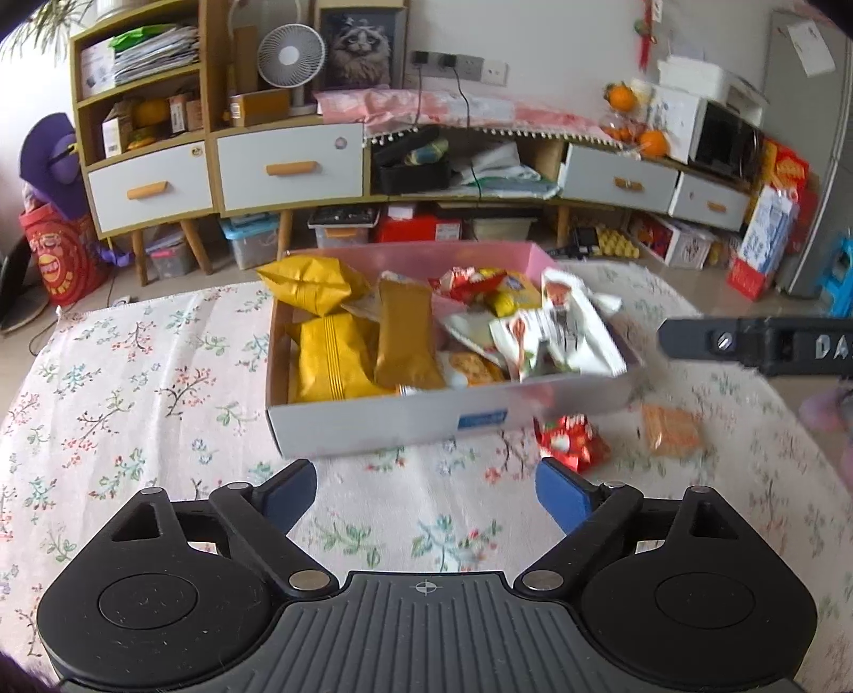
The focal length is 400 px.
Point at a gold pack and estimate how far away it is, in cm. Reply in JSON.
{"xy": [405, 341], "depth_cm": 24.4}
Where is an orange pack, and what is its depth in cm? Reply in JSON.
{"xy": [669, 429], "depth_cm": 24.6}
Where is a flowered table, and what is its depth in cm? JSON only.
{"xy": [134, 384], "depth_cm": 27.0}
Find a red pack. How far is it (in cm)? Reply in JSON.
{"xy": [571, 440], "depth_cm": 21.6}
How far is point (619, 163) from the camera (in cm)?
99.4
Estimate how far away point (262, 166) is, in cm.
83.2
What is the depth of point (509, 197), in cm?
100.9
